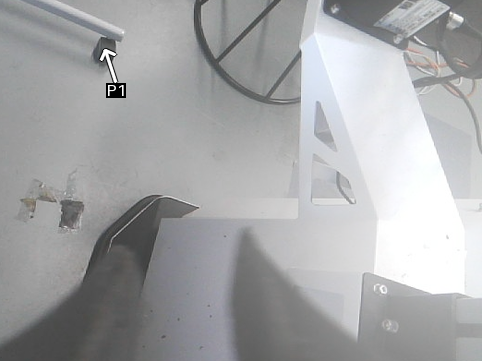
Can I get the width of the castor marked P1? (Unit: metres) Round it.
0.05m.

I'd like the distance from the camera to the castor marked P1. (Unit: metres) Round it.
1.12m.

